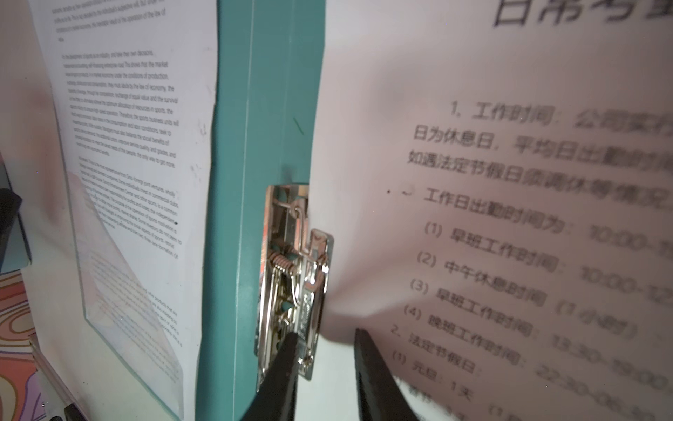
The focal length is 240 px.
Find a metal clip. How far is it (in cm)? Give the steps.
Location: (295, 256)
Opposite edges: (259, 285), (326, 291)
Size in the image = √((326 − 259)² + (291 − 285)²) = 67 px
Real size ≈ 3.1 cm
Distance = focal length × real size ÷ size in the image = 240 × 3.1 ÷ 67 = 11.1 cm
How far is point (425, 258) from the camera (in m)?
0.078
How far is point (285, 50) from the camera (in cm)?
9.0
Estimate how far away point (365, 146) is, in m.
0.081
